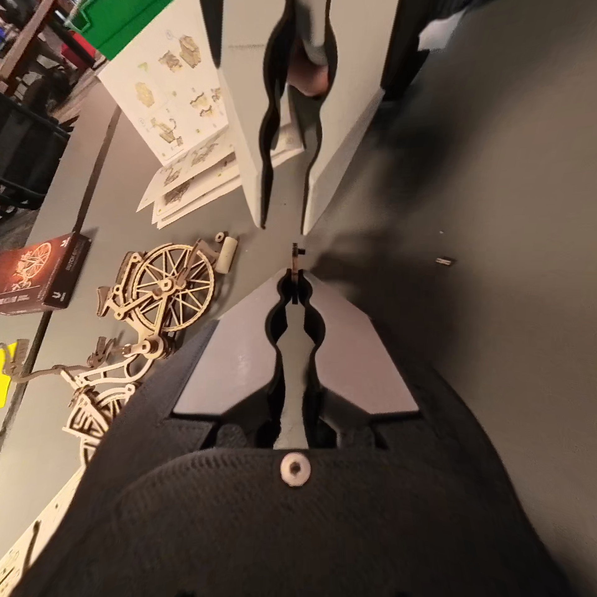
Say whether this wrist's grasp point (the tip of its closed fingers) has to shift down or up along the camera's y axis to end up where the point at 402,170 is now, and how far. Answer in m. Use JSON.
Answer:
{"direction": "up", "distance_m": 0.064}

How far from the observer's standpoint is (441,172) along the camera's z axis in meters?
0.14

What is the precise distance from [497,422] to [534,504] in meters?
0.03

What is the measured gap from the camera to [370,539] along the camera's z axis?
0.136 feet

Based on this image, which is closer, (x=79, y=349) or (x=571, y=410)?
(x=571, y=410)

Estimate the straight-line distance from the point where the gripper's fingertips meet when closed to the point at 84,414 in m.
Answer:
0.18

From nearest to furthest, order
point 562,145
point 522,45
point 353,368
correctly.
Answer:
point 353,368, point 562,145, point 522,45

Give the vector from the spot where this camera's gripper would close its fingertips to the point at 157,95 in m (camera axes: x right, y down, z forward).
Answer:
(-0.137, -0.182, 0.092)

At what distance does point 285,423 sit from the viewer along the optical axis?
0.14 metres

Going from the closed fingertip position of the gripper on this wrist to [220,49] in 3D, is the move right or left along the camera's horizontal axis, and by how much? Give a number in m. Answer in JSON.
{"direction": "left", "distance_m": 0.032}

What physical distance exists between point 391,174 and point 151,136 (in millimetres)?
260

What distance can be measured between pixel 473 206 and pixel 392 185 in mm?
47

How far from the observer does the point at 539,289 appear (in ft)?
0.36

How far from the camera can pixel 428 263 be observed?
132 mm

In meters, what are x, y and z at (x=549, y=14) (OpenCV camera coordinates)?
(0.145, -0.164, 0.145)

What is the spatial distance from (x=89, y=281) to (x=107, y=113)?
0.36 meters

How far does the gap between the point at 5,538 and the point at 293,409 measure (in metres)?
0.29

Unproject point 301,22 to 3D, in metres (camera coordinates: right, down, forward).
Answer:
(0.001, -0.125, 0.113)

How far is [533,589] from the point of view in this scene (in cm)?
3.7

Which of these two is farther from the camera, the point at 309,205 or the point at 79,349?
the point at 79,349

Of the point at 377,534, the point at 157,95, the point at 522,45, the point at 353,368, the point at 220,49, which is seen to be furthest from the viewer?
the point at 157,95

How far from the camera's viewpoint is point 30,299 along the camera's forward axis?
0.29m

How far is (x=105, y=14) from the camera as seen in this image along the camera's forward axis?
0.800 feet

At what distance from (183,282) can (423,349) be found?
0.16m

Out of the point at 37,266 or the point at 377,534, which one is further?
the point at 37,266

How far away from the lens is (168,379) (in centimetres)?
7.3

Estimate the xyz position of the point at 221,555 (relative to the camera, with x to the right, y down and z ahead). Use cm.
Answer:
(-1.2, 4.1, 4.0)
